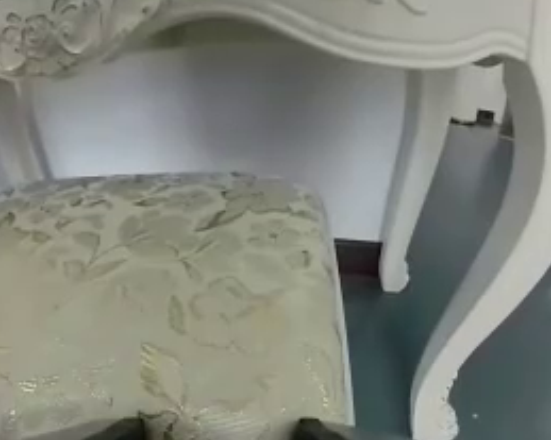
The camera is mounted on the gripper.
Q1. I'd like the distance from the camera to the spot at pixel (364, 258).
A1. Around 802 millimeters.

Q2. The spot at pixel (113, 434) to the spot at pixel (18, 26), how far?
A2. ~336 millimeters

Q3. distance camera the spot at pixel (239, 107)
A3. It's roughly 660 millimeters from the lens.

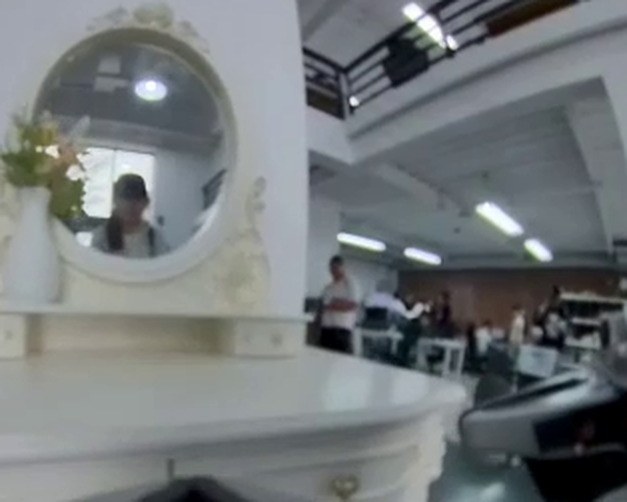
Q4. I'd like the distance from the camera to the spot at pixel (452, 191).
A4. Around 4476 millimeters.

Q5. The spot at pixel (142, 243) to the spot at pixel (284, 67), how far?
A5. ~688 millimeters

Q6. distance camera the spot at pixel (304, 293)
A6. It's roughly 828 millimeters from the lens.

